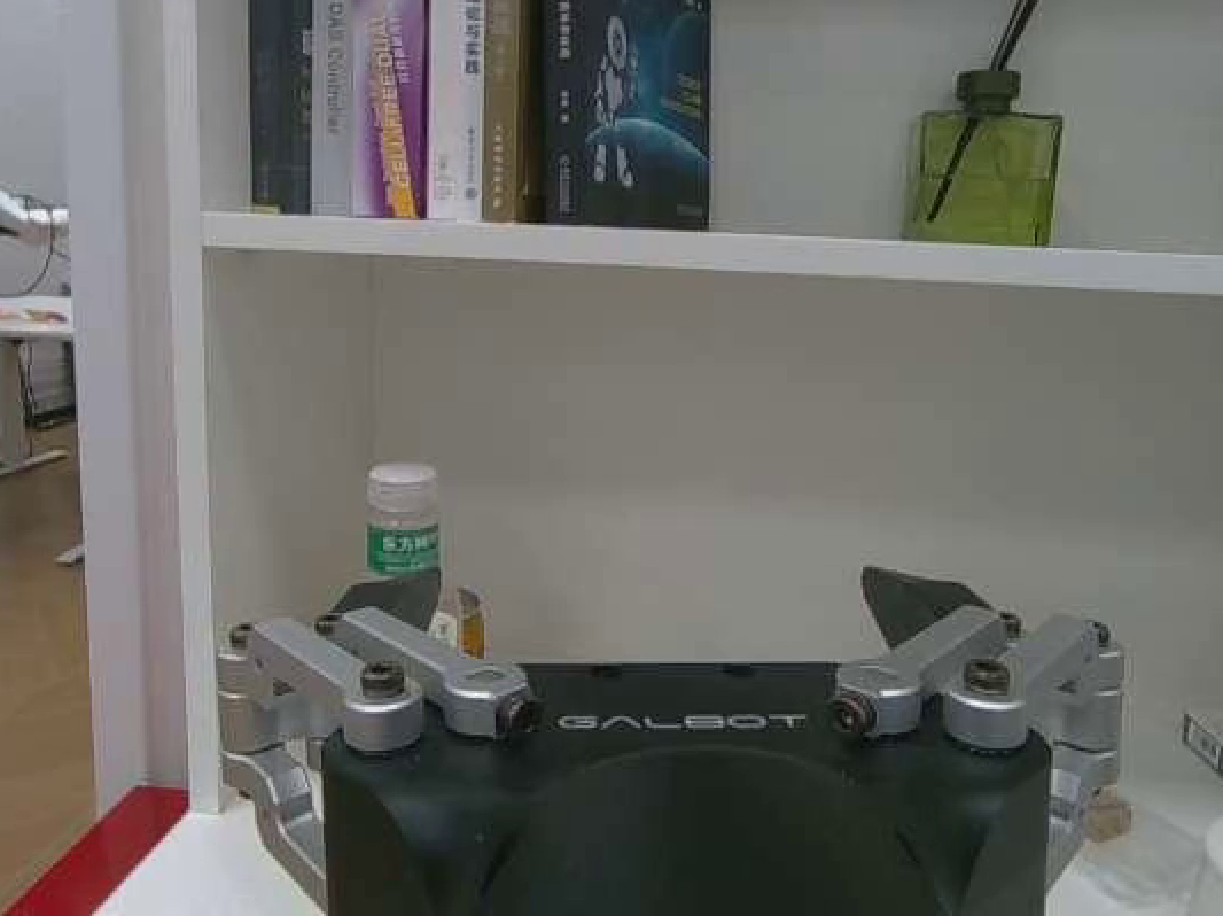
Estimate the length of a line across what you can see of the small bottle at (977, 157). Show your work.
Real size ≈ 9.0 cm
Edge pixels: (915, 151), (1057, 165)
Size in pixels = √((1057 - 915)² + (165 - 151)²) = 143 px
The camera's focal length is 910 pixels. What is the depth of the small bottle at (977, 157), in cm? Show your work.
Distance from the camera = focal length · real size / size in pixels = 910 · 9.0 / 143 = 57.3 cm
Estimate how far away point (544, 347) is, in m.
0.674
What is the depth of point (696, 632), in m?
0.693
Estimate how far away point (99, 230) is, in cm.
70.4
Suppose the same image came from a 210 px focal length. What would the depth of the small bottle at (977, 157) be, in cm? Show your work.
Distance from the camera = focal length · real size / size in pixels = 210 · 9.0 / 143 = 13.2 cm
